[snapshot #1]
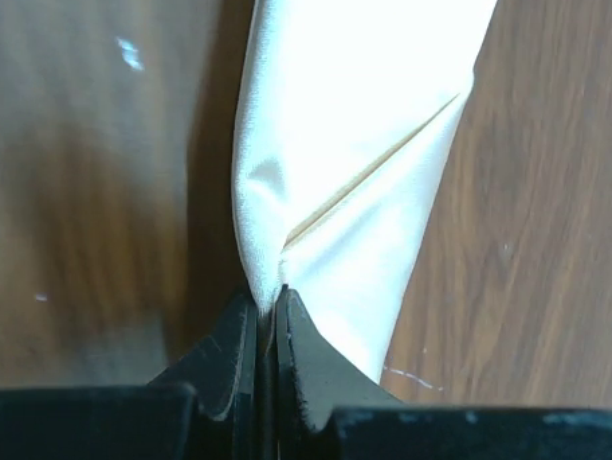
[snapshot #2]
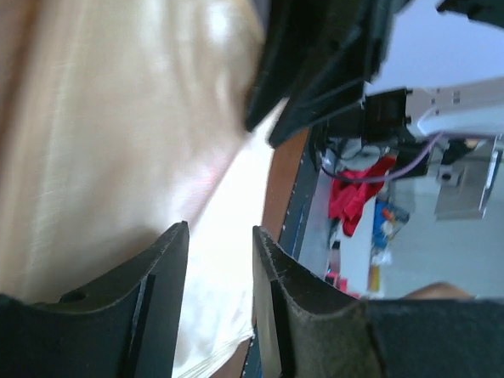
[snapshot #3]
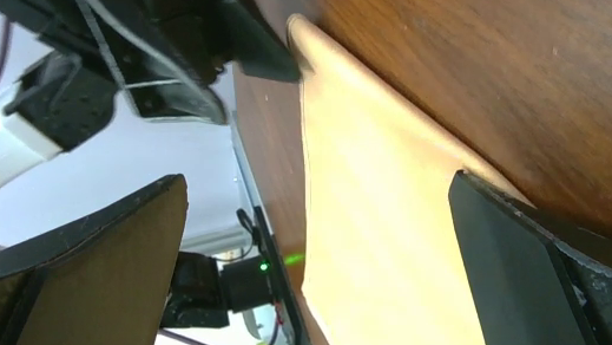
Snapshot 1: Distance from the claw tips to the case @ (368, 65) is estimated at 3.0 inches.
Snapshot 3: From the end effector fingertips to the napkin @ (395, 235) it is 3.0 inches.
